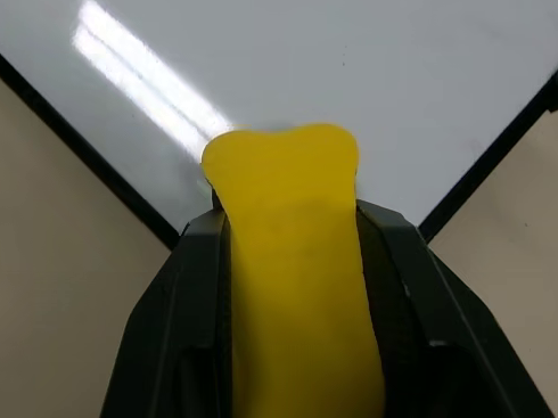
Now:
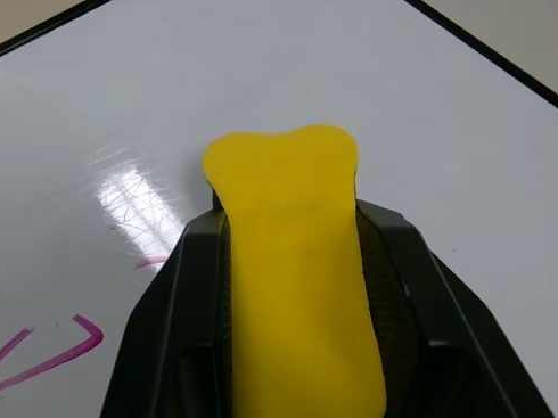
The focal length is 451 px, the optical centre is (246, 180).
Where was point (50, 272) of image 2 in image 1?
out of view
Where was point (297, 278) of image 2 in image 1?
moved
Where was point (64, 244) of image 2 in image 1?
out of view
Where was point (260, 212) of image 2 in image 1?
moved
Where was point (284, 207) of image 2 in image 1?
moved
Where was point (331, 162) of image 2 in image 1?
moved
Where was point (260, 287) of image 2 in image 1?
moved
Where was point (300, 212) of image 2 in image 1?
moved
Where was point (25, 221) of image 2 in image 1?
out of view
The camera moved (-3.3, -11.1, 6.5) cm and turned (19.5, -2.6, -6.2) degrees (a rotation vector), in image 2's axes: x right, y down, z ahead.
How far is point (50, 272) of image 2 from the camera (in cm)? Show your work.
In image 1: out of view, so can't triangulate
Depth ≈ 11.2 cm
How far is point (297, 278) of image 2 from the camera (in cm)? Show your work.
In image 1: it moved, so can't triangulate
Depth ≈ 8.6 cm
